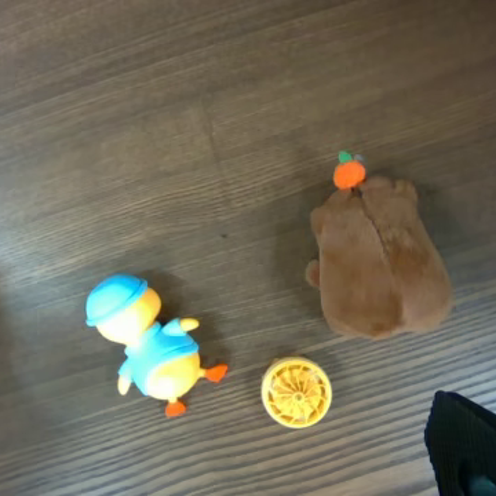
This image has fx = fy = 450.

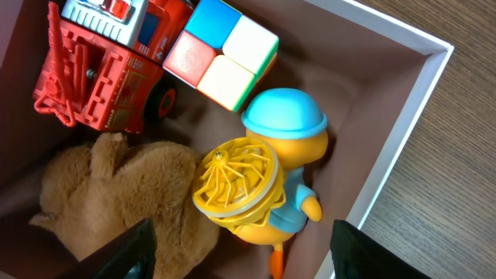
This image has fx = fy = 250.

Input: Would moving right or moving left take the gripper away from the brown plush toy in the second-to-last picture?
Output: left
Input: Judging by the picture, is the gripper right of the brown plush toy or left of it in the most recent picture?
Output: right
